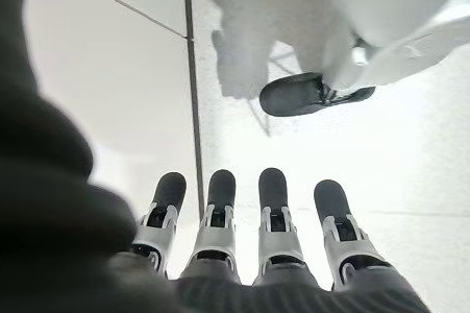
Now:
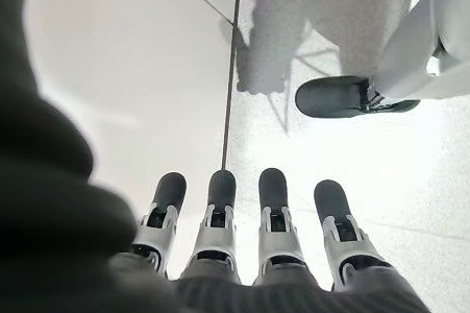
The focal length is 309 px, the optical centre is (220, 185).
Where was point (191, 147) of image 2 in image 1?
[159, 160]
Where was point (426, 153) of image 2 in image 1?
[390, 137]
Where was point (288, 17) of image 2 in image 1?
[240, 24]
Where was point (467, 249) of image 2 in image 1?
[444, 224]
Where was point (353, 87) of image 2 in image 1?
[310, 83]
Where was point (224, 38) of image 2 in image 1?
[179, 51]
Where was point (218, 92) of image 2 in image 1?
[181, 104]
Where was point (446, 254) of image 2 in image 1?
[425, 231]
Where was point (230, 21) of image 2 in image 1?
[183, 35]
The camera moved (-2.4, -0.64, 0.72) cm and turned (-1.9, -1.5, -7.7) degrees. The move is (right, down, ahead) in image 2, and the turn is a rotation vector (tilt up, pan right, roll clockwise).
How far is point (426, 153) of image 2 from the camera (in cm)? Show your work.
Match in image 1: (390, 137)
Lens distortion: small
With the camera's turn undone = (390, 137) rotated by (1.9, 1.5, 7.7) degrees = (407, 150)
Disparity in x = 407 - 426 = -19 px
Pixels from centre = 407 - 220 = 187 px
Depth = (focal length * move right - pixels from centre * move ahead) / disparity = (309 * (-2.4) - 187 * 0.72) / (-19) = (-741.6 - 134.64) / (-19) = -876.24 / (-19) = 46.1 cm
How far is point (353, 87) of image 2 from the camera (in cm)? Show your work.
Match in image 1: (310, 83)
Lens distortion: small
With the camera's turn undone = (310, 83) rotated by (1.9, 1.5, 7.7) degrees = (334, 84)
Disparity in x = 334 - 353 = -19 px
Pixels from centre = 334 - 220 = 114 px
Depth = (focal length * move right - pixels from centre * move ahead) / disparity = (309 * (-2.4) - 114 * 0.72) / (-19) = (-741.6 - 82.08) / (-19) = -823.68 / (-19) = 43.4 cm
